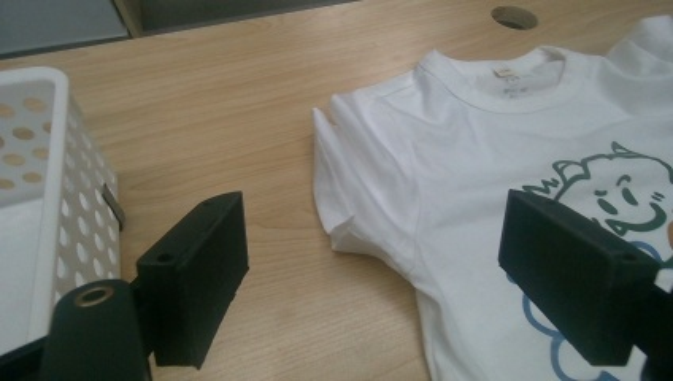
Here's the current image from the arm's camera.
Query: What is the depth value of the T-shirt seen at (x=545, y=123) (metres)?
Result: 0.273 metres
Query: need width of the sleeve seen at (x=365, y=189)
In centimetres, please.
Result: 6.7 centimetres
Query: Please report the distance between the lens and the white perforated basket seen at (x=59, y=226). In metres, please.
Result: 0.127 metres
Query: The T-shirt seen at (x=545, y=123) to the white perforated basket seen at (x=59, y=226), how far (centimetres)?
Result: 31.3 centimetres
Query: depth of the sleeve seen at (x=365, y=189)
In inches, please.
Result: 8.9 inches
